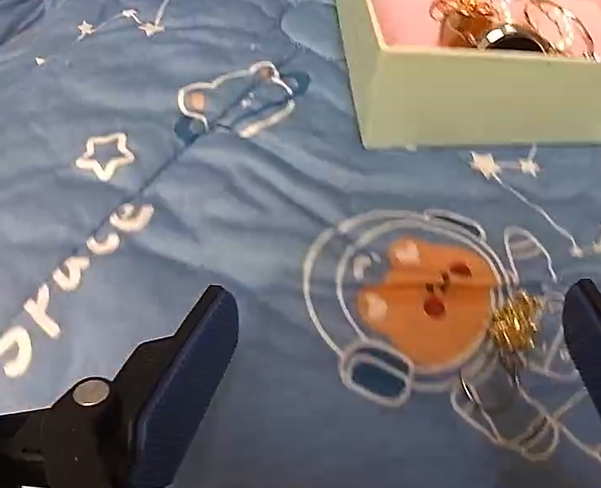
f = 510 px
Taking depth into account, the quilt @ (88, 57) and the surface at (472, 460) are 22.2 centimetres apart.
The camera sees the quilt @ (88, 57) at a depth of 21.4 centimetres.
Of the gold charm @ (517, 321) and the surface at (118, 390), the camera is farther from the gold charm @ (517, 321).
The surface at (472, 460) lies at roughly 12.7 centimetres from the camera.
